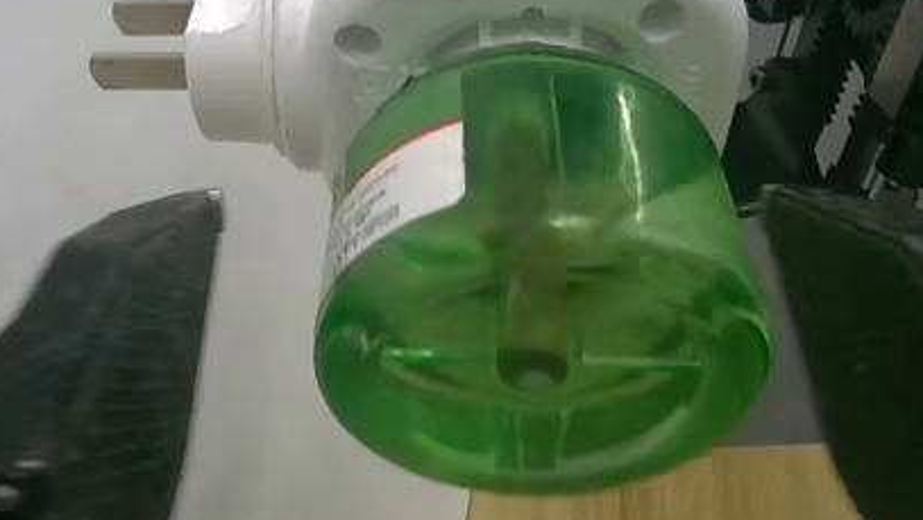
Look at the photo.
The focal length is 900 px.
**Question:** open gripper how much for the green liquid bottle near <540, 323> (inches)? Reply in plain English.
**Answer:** To grasp the green liquid bottle near <540, 323>, the gripper must open about 1.6 in.

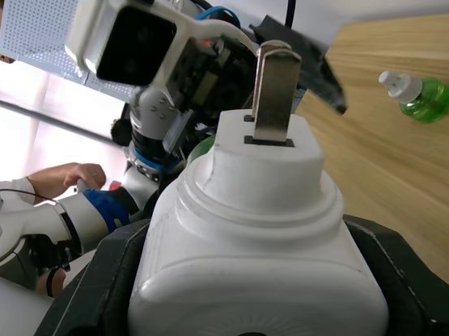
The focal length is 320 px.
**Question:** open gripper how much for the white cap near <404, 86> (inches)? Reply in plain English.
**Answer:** To grasp the white cap near <404, 86>, the gripper must open about 1.0 in.

